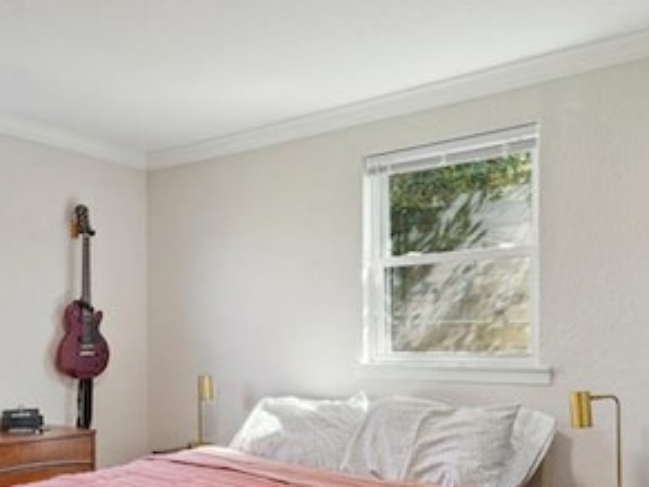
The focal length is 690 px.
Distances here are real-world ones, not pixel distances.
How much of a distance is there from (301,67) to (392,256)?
1054 millimetres

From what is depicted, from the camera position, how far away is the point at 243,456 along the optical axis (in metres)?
3.11

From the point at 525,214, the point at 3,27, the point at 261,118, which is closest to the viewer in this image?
the point at 3,27

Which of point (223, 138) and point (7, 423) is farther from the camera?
point (223, 138)

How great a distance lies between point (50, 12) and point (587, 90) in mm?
2193

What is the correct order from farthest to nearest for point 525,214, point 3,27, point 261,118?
point 261,118 > point 525,214 > point 3,27

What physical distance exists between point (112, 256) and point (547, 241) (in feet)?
8.65

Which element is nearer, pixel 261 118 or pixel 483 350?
pixel 483 350

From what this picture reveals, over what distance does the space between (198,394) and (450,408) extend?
169 cm

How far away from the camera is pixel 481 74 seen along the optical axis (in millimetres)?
3337

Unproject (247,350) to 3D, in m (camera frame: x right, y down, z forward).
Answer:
(-0.46, 0.64, 4.00)

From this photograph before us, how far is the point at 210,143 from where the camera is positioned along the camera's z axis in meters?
4.30

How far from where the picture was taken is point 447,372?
128 inches

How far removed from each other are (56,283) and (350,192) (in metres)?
1.81

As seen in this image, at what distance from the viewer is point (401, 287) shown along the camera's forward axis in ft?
11.8

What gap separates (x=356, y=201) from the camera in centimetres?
371

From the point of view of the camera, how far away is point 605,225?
9.76ft

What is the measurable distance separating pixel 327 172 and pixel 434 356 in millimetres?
1166

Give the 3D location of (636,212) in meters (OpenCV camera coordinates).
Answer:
(1.25, -0.11, 2.91)

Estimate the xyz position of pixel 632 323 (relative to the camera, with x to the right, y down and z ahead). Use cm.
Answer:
(124, 34, 285)

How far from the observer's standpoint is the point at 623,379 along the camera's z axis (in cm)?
283

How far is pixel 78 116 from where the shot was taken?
12.6 feet

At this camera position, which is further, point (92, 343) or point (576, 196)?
point (92, 343)
